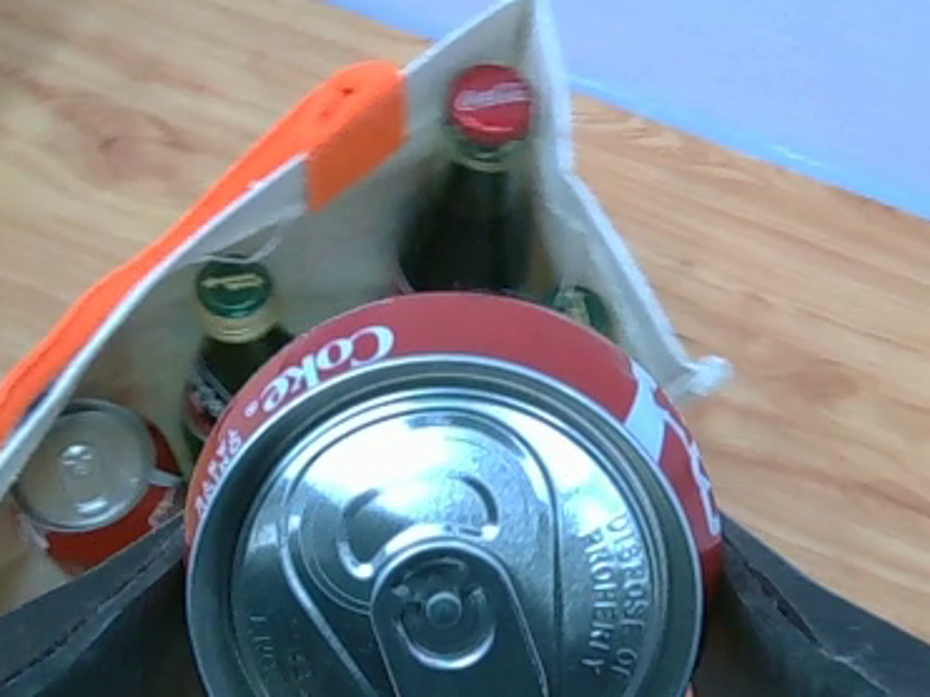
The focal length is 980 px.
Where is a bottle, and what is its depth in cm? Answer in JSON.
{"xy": [472, 236], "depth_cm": 35.8}
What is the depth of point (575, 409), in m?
0.100
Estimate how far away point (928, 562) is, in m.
0.522
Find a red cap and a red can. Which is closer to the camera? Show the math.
Red cap: pixel (490, 106), depth ≈ 29.8 cm
Red can: pixel (99, 482), depth ≈ 36.3 cm
Depths: 29.8 < 36.3
Answer: red cap
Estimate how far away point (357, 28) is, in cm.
61.7
